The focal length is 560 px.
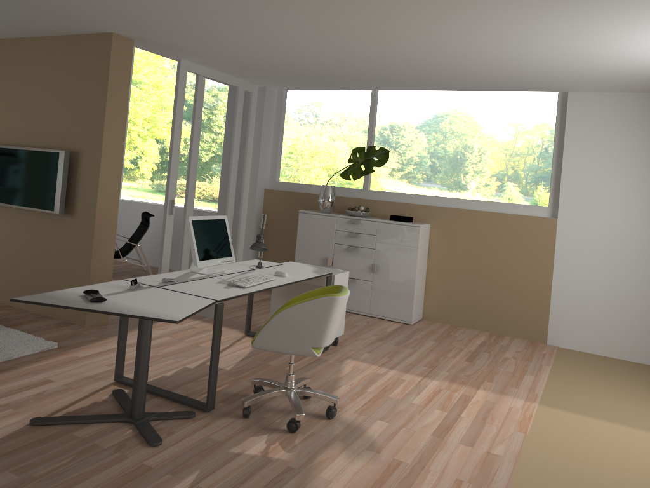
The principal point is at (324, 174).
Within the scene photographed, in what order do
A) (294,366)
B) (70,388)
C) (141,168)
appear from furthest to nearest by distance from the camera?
(141,168)
(294,366)
(70,388)

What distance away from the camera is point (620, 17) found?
11.1 feet

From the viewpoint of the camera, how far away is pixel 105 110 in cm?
497

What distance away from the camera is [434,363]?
15.7 feet

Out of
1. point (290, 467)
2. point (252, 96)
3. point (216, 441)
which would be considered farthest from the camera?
point (252, 96)

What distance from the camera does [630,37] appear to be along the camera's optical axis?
377 centimetres

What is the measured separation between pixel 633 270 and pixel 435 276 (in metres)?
1.98

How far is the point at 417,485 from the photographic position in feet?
9.20

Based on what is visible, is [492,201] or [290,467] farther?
[492,201]

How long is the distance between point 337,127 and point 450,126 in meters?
1.45

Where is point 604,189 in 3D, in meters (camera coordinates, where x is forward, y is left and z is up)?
(5.61, -2.81, -0.15)

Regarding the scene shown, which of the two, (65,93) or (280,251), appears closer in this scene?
(65,93)

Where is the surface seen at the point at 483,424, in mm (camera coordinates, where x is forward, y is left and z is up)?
(3623, -1027, -1615)

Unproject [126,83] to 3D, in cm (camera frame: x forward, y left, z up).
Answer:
(516, 183, 84)

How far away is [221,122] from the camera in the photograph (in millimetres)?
6660

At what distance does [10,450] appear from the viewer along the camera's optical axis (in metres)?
2.78

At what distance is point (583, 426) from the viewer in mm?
3732

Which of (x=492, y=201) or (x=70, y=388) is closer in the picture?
(x=70, y=388)

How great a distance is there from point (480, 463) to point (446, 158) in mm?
3851

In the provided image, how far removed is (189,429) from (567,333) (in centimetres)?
412

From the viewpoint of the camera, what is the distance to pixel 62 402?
3385 mm

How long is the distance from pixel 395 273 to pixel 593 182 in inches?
88.5

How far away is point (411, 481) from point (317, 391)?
882 mm
